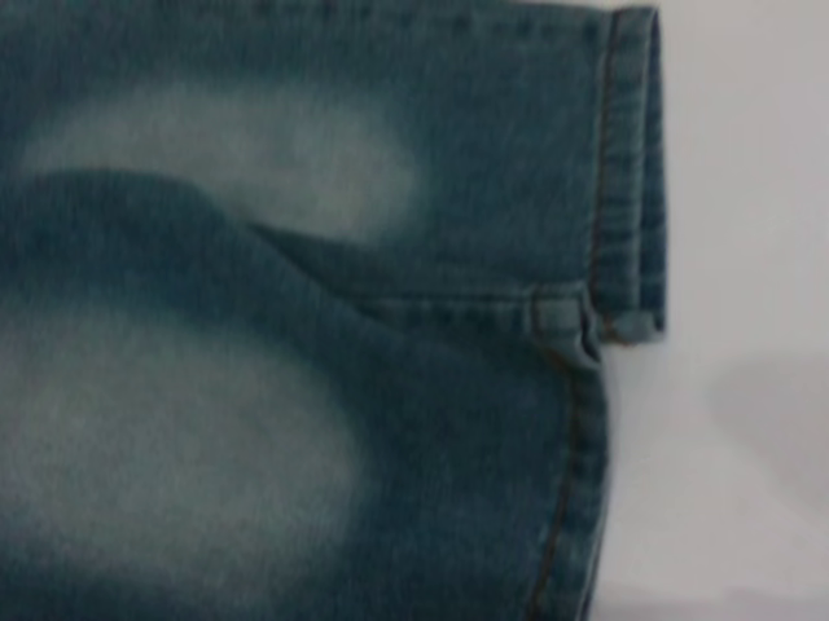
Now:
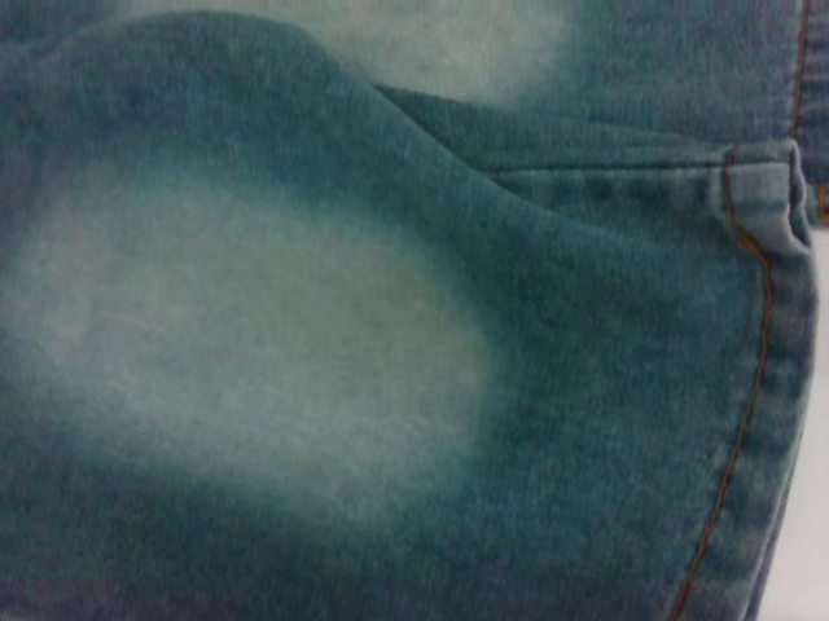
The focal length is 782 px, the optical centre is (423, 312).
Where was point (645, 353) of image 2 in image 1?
[483, 448]
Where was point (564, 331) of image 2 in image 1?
[418, 432]
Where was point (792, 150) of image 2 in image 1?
[581, 290]
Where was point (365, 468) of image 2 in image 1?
[250, 559]
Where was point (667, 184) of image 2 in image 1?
[493, 313]
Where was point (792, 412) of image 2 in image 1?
[596, 493]
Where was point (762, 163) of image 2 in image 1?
[559, 300]
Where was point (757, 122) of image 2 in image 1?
[564, 262]
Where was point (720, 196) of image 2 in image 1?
[531, 323]
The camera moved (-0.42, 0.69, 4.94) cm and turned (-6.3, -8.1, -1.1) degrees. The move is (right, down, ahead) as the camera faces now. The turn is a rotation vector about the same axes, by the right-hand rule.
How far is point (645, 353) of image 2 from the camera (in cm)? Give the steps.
Same point in image 1: (483, 448)
Lens distortion: small
Without the rotation = (483, 448) rotated by (6.3, 8.1, 1.1) degrees = (593, 365)
Disparity in x = 593 - 645 = -52 px
Pixels from centre = 593 - 423 = 170 px
Depth = (focal length × move right - pixels from centre × move ahead) / disparity = (782 × (-0.42) - 170 × 4.94) / (-52) = (-328.44 - 839.8) / (-52) = -1168.24 / (-52) = 22.5 cm
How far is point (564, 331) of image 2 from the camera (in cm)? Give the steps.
Same point in image 1: (418, 432)
Lens distortion: small
Without the rotation = (418, 432) rotated by (6.3, 8.1, 1.1) degrees = (527, 347)
Disparity in x = 527 - 564 = -37 px
Pixels from centre = 527 - 423 = 104 px
Depth = (focal length × move right - pixels from centre × move ahead) / disparity = (782 × (-0.42) - 104 × 4.94) / (-37) = (-328.44 - 513.76) / (-37) = -842.2 / (-37) = 22.8 cm
